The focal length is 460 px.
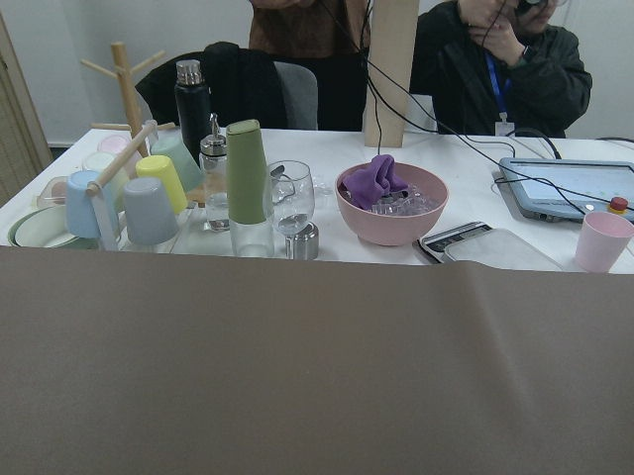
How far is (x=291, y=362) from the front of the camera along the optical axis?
48.2 centimetres

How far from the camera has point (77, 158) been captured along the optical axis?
3.595 feet

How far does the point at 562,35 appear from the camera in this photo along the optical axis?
125.6 centimetres

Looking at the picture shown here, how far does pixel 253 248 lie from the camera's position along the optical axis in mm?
746

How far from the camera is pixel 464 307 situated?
1.803 ft

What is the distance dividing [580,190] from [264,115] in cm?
79.9

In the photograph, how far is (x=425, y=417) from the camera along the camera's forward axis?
17.03 inches

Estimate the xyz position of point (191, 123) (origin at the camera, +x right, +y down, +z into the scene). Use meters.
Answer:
(-0.262, -0.244, 0.961)

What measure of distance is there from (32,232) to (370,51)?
776 mm

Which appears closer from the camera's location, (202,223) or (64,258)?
(64,258)

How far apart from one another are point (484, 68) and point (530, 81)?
13.8cm

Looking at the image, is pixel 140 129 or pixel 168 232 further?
pixel 140 129

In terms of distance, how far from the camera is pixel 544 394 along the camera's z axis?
453 mm

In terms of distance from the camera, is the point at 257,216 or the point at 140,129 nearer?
the point at 257,216

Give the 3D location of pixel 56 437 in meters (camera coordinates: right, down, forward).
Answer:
(-0.233, 0.177, 0.409)

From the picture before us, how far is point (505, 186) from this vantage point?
3.308 feet

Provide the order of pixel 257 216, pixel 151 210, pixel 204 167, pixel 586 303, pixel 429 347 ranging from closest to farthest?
1. pixel 429 347
2. pixel 586 303
3. pixel 151 210
4. pixel 257 216
5. pixel 204 167

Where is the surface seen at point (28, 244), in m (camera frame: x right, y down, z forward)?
(-0.476, 0.008, 0.756)

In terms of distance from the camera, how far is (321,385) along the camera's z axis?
458mm

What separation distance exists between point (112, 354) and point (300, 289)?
22.2 cm

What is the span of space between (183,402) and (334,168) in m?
0.722

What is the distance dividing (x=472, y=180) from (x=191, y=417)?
2.671 feet

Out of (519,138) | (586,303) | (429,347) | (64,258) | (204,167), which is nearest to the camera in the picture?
(429,347)
